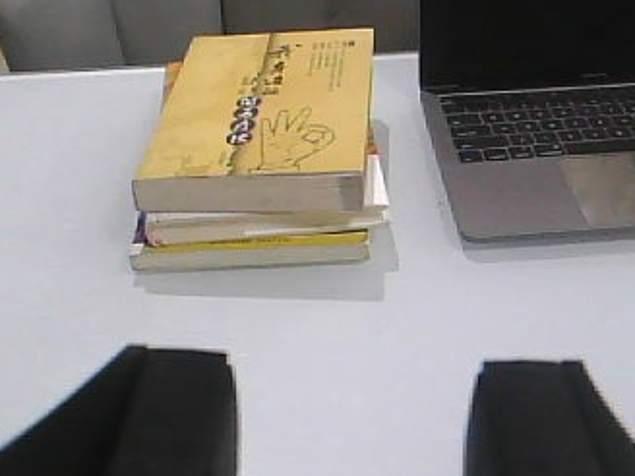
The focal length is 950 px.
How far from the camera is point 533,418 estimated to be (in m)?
0.100

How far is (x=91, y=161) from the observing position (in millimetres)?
729

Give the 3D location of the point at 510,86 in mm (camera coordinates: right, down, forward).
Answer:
(160, -126, 777)

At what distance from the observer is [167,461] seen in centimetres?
9.5

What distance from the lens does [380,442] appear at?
1.617 ft

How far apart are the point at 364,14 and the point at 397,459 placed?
0.677m

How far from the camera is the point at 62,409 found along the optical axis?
100mm

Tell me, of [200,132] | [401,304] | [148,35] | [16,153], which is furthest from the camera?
[148,35]

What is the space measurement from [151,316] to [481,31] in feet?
1.186

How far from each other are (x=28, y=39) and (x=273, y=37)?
34.2 centimetres

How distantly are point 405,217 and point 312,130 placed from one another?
92mm

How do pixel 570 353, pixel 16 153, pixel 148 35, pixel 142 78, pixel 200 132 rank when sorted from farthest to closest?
pixel 148 35, pixel 142 78, pixel 16 153, pixel 200 132, pixel 570 353

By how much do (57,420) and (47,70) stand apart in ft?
3.092

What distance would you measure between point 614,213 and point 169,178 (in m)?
0.293

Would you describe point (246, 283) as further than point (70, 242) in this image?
No

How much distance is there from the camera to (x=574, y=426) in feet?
0.323

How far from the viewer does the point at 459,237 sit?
2.069 feet

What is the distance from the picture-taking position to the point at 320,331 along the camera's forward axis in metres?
0.563

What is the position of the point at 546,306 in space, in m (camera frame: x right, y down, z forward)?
(0.138, 0.041, 0.569)

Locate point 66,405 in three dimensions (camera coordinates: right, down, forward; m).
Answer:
(-0.026, 0.017, 0.101)

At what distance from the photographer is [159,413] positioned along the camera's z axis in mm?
103

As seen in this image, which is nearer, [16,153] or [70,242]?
[70,242]

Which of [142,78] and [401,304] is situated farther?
[142,78]
